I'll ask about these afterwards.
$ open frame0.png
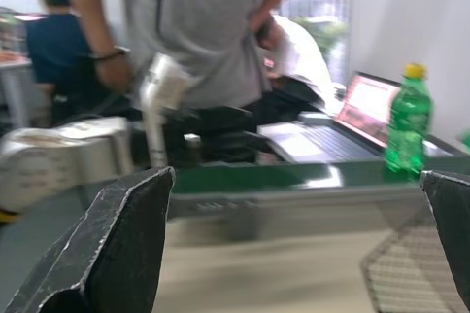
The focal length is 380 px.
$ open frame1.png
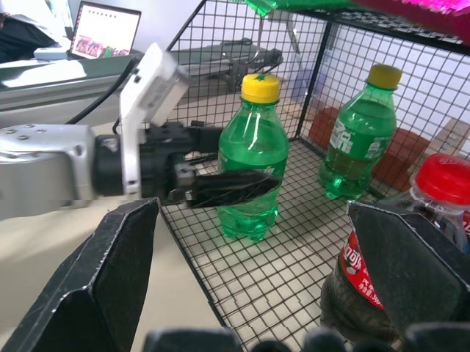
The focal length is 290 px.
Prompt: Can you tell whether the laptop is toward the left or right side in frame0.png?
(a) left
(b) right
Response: b

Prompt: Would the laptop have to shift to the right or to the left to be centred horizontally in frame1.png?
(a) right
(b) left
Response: a

